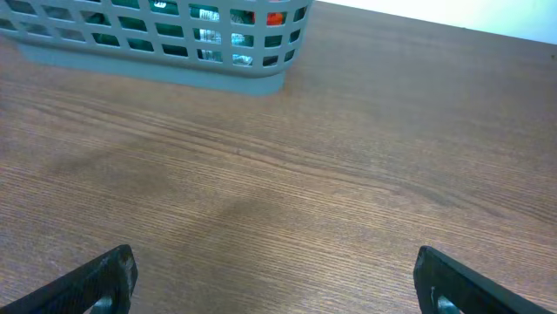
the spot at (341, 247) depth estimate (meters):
0.225
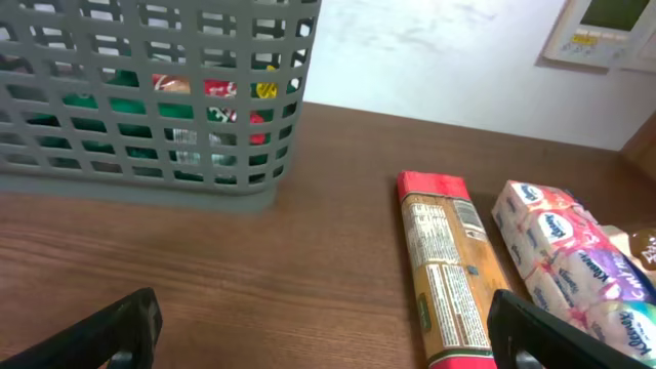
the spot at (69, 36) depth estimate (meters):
0.230
